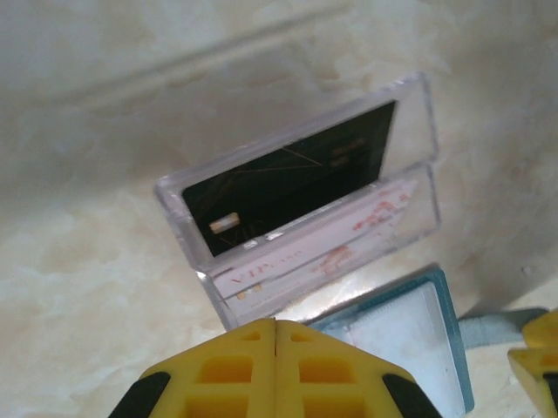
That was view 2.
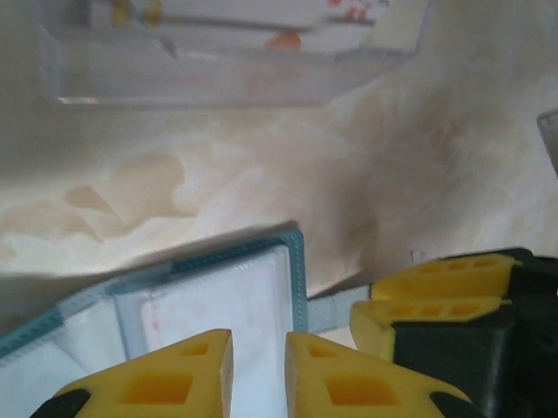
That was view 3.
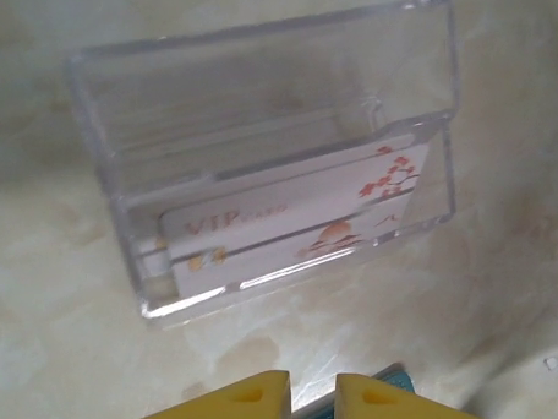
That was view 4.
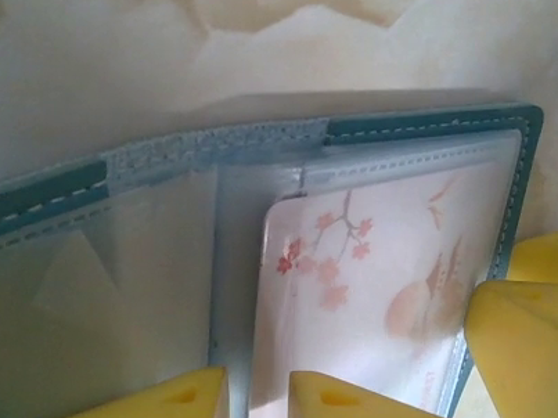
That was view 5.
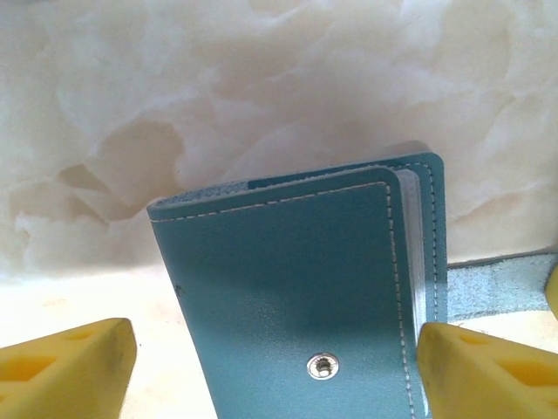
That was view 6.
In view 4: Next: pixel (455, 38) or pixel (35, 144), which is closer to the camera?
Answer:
pixel (35, 144)
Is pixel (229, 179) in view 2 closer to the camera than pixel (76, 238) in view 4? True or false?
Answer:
True
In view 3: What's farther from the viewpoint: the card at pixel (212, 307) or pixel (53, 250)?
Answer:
card at pixel (212, 307)
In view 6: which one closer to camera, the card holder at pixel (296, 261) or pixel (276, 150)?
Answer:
card holder at pixel (296, 261)
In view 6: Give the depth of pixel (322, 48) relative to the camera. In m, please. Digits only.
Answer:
0.094
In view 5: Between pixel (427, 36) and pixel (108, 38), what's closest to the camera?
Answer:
pixel (108, 38)
